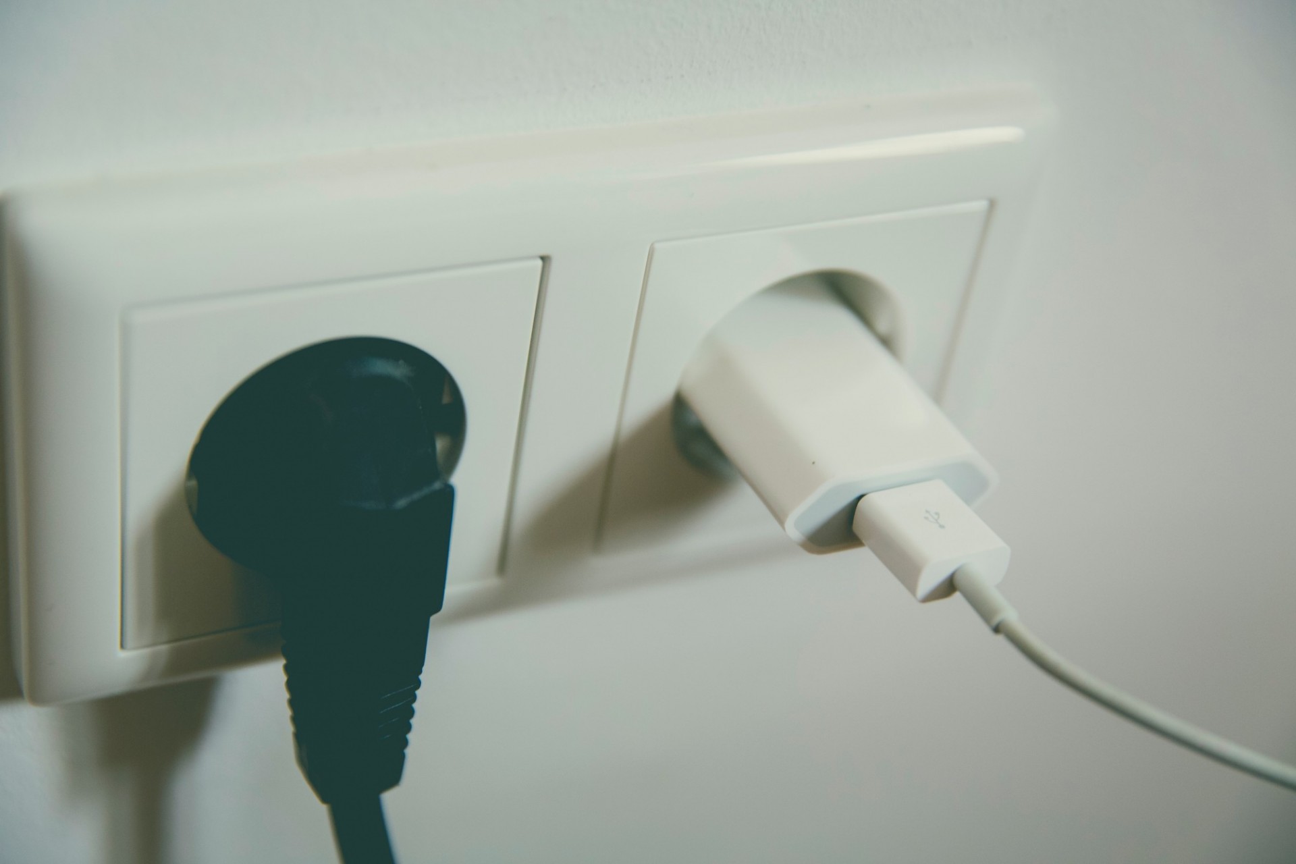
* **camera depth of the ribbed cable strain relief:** 23.4 cm
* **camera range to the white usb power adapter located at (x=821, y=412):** 24.0 cm
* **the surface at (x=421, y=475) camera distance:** 22.1 cm
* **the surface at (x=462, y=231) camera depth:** 21.3 cm
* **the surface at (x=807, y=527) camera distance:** 23.6 cm
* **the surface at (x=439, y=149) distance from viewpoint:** 21.5 cm
